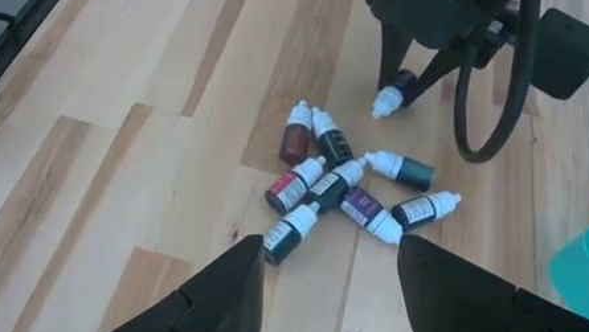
[request] Please tell me the depth of the point at 387,296 as seen from the camera. Reply in plain English.
[reply] The point at 387,296 has a depth from the camera of 10.4 in.
[request] the point at 576,65 vs the point at 225,279, which is further away
Reply in plain English.
[reply] Ranking the point at 576,65 and the point at 225,279 by depth, the farther comes out as the point at 576,65.
[request] I wonder if the point at 528,45 is further away from the camera than the point at 348,74.
[reply] no
